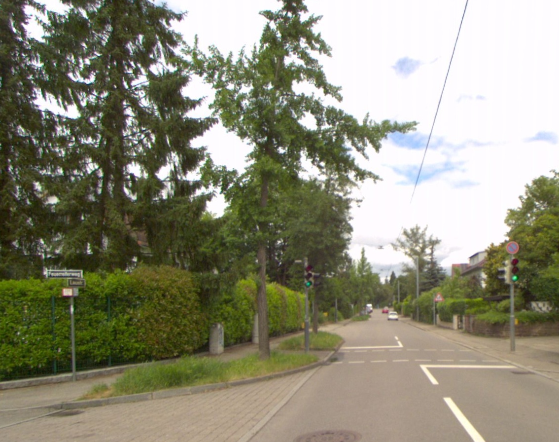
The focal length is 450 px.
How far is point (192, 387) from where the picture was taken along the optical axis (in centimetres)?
1006

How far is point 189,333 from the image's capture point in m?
14.7

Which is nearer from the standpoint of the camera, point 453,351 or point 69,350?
point 69,350

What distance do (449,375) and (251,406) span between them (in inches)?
206

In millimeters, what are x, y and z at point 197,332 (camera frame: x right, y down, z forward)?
(-2537, 3676, 15158)

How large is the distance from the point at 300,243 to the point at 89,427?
14.6 meters

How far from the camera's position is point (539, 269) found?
21174 millimetres

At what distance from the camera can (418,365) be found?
12.3 metres

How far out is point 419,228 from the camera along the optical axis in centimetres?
7714

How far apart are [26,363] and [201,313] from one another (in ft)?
17.2

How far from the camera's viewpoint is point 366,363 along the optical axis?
13.7m

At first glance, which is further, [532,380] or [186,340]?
[186,340]

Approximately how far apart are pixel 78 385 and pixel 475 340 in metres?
17.9

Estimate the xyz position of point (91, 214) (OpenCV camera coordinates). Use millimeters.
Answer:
(-5640, 2, 16094)

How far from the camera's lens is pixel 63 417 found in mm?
8988

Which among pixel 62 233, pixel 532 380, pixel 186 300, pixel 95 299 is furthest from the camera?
pixel 62 233

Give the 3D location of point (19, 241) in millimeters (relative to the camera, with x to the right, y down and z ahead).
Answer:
(-6927, 768, 14417)

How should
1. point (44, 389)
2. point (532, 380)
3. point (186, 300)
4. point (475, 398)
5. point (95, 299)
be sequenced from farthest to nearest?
point (186, 300), point (95, 299), point (44, 389), point (532, 380), point (475, 398)

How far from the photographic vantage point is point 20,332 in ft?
39.2

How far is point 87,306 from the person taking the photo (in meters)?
12.7

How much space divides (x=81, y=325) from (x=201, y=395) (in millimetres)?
4402

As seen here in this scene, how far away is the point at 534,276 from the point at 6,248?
22164 mm

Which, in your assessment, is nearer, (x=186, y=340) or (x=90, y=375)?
(x=90, y=375)
